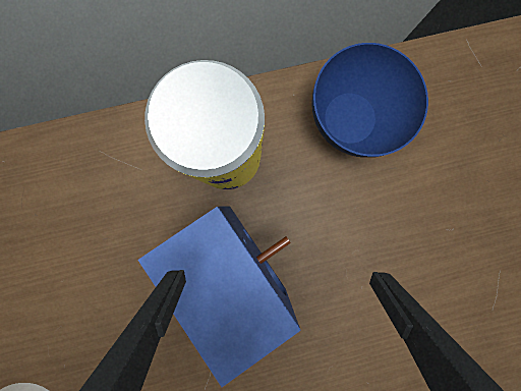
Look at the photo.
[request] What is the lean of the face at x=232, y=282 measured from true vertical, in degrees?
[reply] 90 deg.
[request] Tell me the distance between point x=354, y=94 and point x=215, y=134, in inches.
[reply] 7.6 in.
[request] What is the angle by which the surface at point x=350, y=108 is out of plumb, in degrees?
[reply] 90 deg.
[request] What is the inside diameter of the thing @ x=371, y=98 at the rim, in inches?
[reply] 4.1 in.
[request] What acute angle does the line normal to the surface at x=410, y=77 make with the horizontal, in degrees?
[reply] 11 deg.
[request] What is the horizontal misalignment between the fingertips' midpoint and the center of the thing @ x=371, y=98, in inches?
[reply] 6.5 in.
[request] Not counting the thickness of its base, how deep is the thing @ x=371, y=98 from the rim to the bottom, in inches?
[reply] 1.7 in.
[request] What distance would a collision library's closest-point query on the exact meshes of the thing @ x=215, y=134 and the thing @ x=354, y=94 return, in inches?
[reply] 2.1 in.
